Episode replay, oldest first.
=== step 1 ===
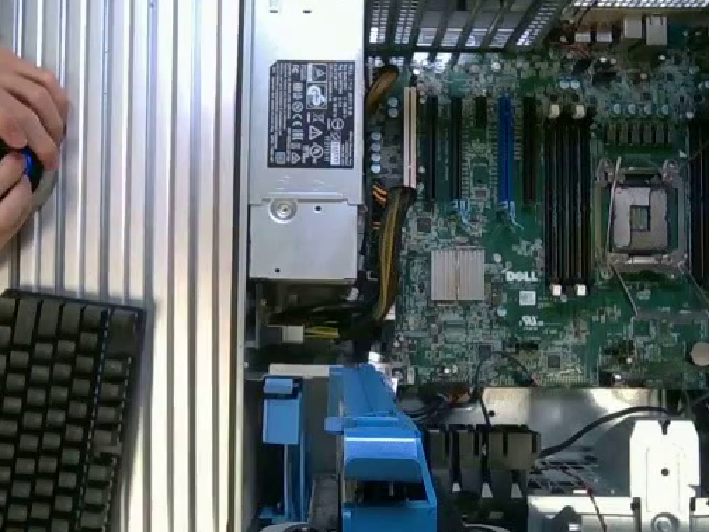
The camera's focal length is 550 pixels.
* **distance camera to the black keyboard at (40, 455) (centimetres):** 43.5
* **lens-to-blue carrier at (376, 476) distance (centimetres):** 10.8
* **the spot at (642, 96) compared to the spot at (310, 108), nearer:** spot at (310, 108)
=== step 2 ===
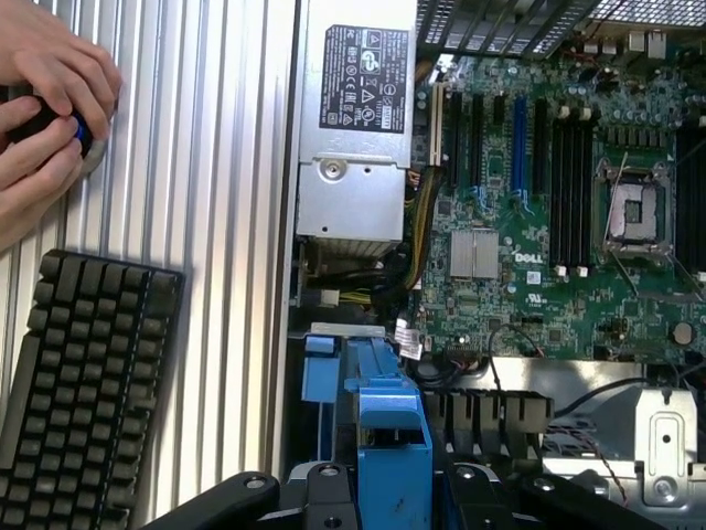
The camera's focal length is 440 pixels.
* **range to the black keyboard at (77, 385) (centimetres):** 37.1
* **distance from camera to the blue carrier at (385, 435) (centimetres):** 11.0
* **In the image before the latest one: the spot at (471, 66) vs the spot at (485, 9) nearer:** spot at (485, 9)
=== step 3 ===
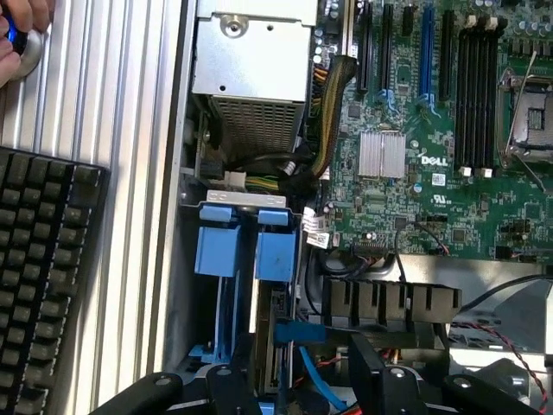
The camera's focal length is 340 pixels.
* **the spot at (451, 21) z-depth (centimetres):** 32.7
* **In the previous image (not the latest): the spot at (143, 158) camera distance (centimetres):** 41.6
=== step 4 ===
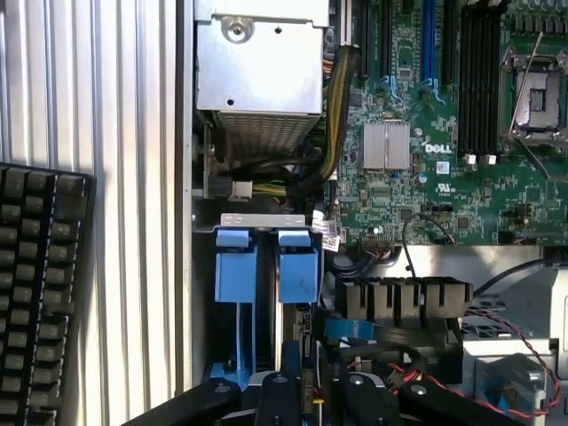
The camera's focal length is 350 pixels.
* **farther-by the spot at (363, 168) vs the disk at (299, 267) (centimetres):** 13.2
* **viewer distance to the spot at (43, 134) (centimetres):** 31.9
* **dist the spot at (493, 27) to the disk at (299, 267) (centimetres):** 31.2
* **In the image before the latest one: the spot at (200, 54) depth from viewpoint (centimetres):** 18.4
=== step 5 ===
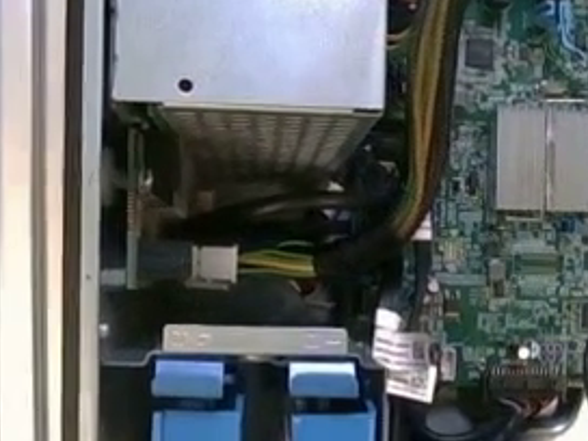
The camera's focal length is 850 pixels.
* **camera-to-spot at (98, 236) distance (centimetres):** 18.9
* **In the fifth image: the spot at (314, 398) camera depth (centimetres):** 20.6
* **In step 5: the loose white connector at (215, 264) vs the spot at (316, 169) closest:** loose white connector at (215, 264)
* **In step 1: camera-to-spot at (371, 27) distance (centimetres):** 43.7
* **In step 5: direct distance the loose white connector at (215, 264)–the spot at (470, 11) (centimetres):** 16.5
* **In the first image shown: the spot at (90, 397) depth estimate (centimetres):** 43.8
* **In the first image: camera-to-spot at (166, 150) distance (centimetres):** 48.9
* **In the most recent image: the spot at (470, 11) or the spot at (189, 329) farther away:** spot at (470, 11)
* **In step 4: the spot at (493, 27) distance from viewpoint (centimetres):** 32.5
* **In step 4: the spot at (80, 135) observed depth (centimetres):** 32.3
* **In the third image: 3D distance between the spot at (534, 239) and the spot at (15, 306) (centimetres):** 49.1
